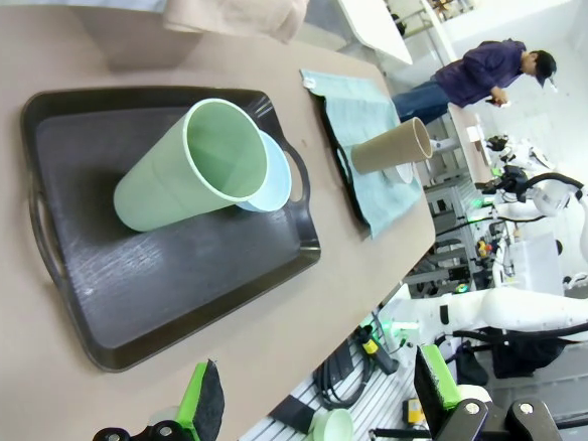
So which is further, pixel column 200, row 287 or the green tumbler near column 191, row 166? pixel column 200, row 287
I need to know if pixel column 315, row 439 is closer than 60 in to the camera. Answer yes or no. yes
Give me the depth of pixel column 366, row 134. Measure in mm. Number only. 864
